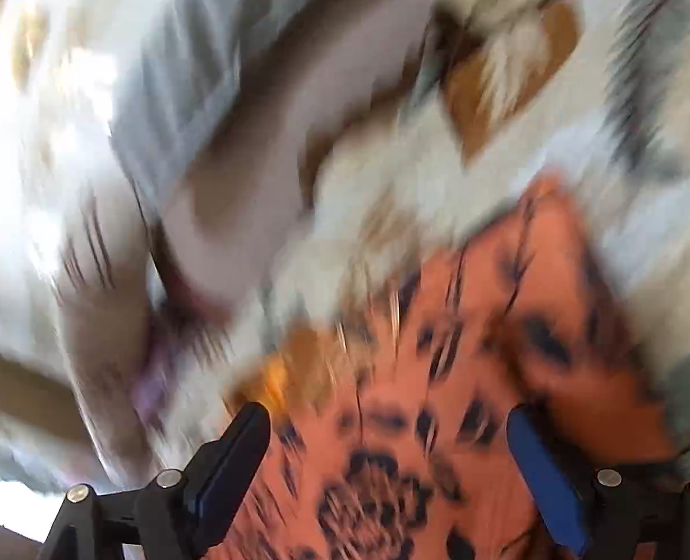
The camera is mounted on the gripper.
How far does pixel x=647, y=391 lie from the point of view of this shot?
around 0.067 m
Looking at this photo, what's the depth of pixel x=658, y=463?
around 0.055 m
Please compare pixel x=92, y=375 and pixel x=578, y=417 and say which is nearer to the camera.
pixel x=578, y=417
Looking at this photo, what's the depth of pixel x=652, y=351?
around 0.069 m
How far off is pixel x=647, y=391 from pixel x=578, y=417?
around 0.023 m
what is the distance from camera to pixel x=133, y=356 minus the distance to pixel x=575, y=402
around 0.376 m
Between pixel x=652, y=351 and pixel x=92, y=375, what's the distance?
around 0.603 m
